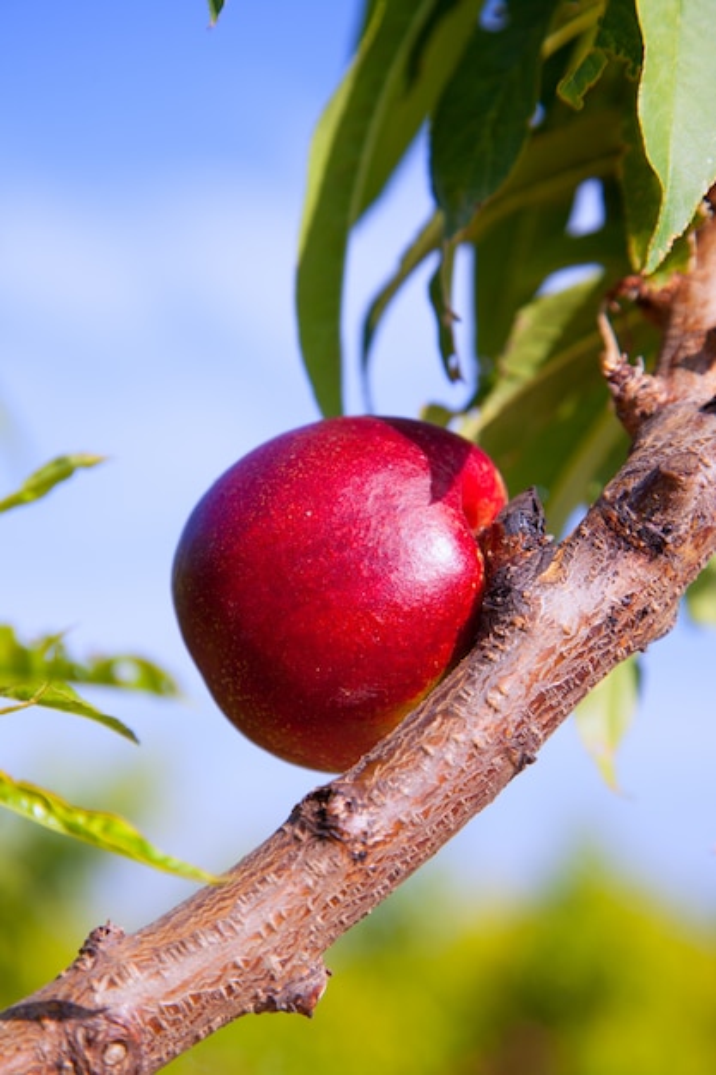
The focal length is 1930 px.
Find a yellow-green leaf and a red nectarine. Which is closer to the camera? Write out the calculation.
Yellow-green leaf: pixel (608, 716), depth ≈ 43.7 cm
Red nectarine: pixel (335, 579), depth ≈ 34.8 cm
Depths: 34.8 < 43.7
Answer: red nectarine
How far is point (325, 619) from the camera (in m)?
0.347
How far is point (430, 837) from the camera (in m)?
0.311
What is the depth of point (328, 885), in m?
0.305
